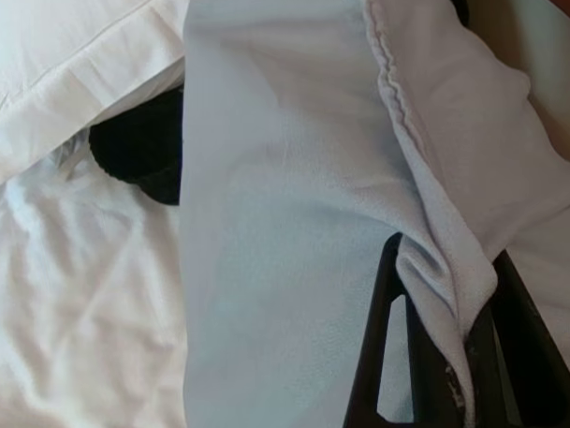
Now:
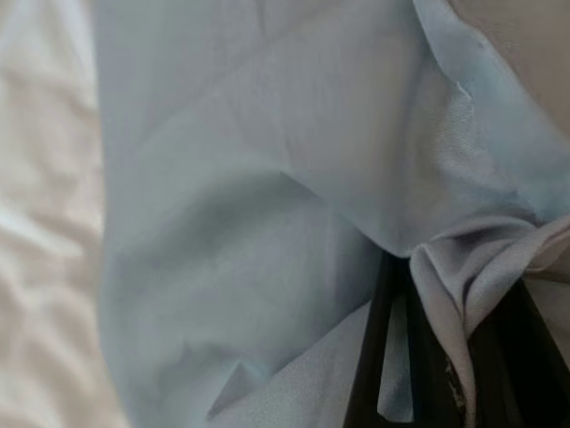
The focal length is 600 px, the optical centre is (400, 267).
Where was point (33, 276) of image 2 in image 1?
out of view
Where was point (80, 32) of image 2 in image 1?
[156, 290]
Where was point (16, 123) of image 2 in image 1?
[103, 356]
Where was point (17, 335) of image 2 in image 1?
out of view
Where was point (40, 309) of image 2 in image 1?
out of view
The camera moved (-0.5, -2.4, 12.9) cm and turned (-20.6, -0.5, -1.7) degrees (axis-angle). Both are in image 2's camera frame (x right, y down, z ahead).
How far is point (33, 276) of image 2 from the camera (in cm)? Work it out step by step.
Same point in image 1: out of view, so can't triangulate
Depth ~ 36.6 cm
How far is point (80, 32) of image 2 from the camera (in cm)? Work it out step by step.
Same point in image 1: (156, 290)
Lens distortion: small
With the camera's turn undone = (156, 290) rotated by (20.6, 0.5, 1.7) degrees = (152, 60)
Parallax in x = 152 - 80 = 72 px
Pixels from centre = 152 - 400 = -248 px
Depth = (focal length * move right - pixels from centre * move ahead) / parallax = (600 * (-0.5) - (-248) * 12.9) / 72 = (-300 - (-3199.2)) / 72 = 2899.2 / 72 = 40.3 cm
